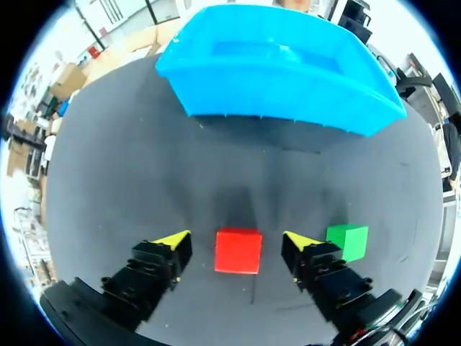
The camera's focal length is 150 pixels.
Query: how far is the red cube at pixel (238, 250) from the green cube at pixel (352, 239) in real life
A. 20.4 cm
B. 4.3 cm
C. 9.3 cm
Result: C.
